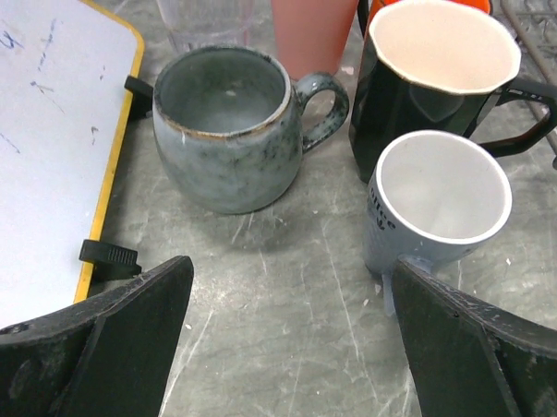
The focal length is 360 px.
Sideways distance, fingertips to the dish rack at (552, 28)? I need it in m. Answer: 0.283 meters right, more or less.
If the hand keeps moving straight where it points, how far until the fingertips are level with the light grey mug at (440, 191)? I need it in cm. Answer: It's 7.8 centimeters.
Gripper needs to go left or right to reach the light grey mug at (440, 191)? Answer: Going by the photo, right.
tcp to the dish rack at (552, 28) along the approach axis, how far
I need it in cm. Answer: Roughly 34.7 centimeters ahead of the tips.
